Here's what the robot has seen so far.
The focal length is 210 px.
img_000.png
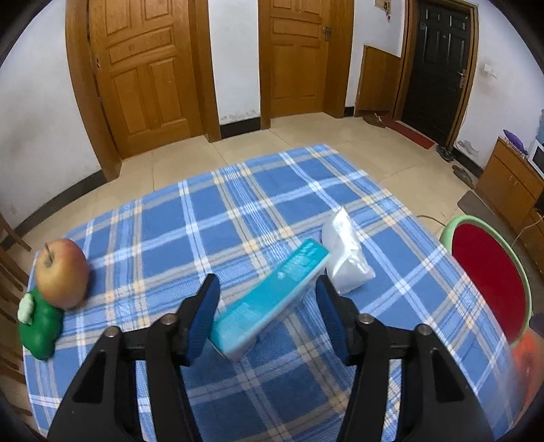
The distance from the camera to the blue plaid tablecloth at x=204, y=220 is 214mm.
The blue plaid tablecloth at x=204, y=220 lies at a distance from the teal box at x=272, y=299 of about 135mm.
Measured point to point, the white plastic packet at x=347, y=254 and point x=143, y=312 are 174mm apart.
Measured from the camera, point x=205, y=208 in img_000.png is 227mm away.
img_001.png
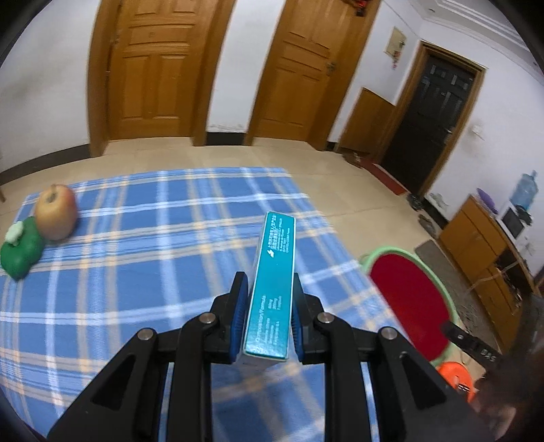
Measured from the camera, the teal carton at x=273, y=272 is 103mm away.
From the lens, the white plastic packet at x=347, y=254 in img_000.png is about 149mm away.
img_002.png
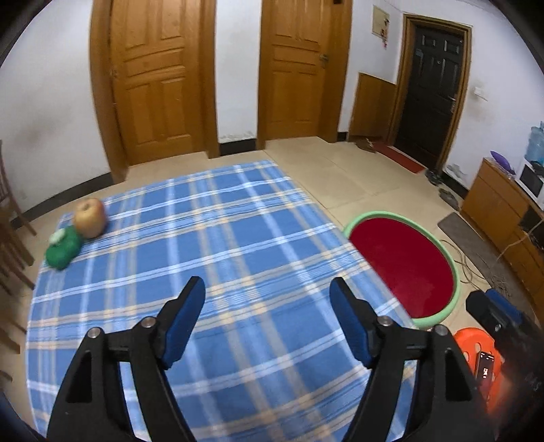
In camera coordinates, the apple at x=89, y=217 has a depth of 247mm.
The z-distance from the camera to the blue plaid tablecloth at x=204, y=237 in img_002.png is 291mm.
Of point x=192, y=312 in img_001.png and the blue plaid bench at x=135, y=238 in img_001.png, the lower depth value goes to point x=192, y=312 in img_001.png.
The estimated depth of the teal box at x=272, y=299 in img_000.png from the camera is 106mm.
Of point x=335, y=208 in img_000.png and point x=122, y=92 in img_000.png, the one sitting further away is point x=122, y=92 in img_000.png.
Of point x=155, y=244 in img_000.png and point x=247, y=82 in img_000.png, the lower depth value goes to point x=155, y=244 in img_000.png.
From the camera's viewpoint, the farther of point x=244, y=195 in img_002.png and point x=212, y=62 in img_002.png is point x=212, y=62 in img_002.png.
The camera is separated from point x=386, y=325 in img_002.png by 67mm.
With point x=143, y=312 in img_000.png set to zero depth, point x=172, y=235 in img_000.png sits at 58mm.
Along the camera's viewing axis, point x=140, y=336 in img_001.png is 60mm out.
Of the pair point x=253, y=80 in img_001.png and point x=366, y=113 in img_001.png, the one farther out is point x=366, y=113 in img_001.png.
